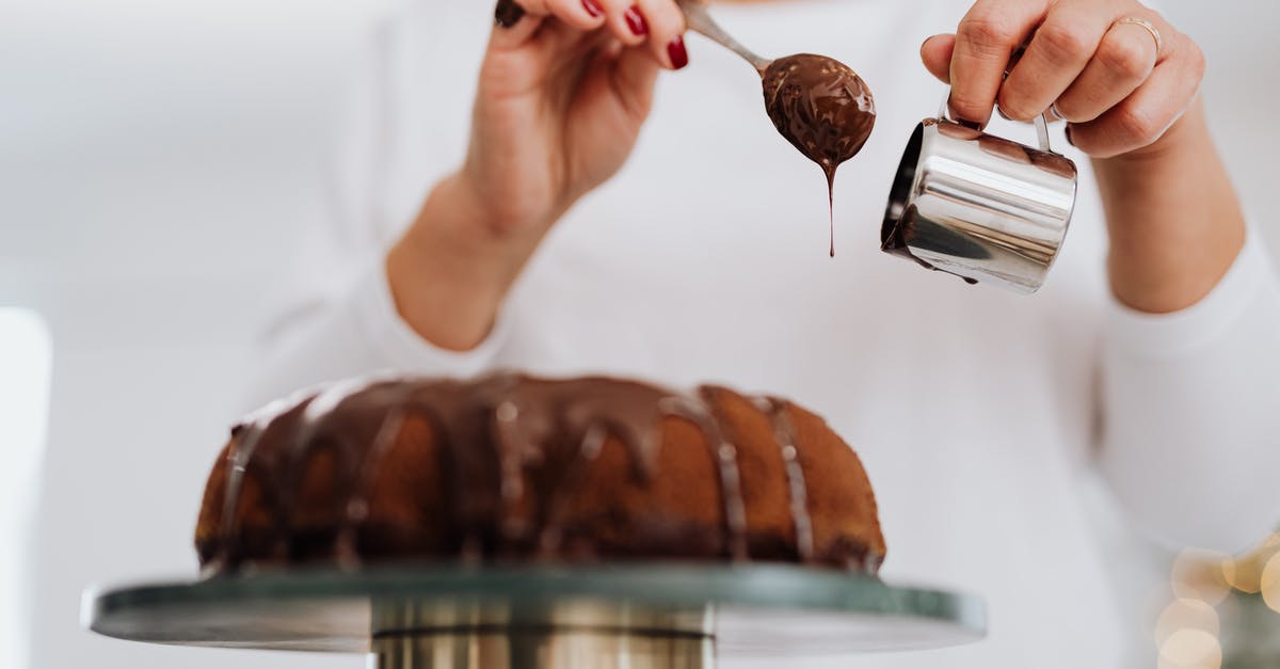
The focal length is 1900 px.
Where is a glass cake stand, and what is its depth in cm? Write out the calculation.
Location: (543, 616)
Opposite edges: (82, 616), (985, 616)
Size in pixels = 985 - 82 = 903 px
Real size ≈ 28.7 cm
Distance = focal length × real size / size in pixels = 1900 × 28.7 / 903 = 60.4 cm
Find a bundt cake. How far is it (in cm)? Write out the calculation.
Location: (533, 476)
Opposite edges: (211, 476), (866, 481)
Size in pixels = √((866 - 211)² + (481 - 476)²) = 655 px
Real size ≈ 22.2 cm
Distance = focal length × real size / size in pixels = 1900 × 22.2 / 655 = 64.4 cm
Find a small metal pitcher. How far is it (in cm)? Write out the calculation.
Location: (980, 204)
Opposite edges: (894, 189), (1068, 222)
Size in pixels = √((1068 - 894)² + (222 - 189)²) = 177 px
Real size ≈ 6.9 cm
Distance = focal length × real size / size in pixels = 1900 × 6.9 / 177 = 74.1 cm
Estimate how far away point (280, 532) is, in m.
0.649
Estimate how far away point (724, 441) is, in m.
0.656
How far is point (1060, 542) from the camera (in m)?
1.099
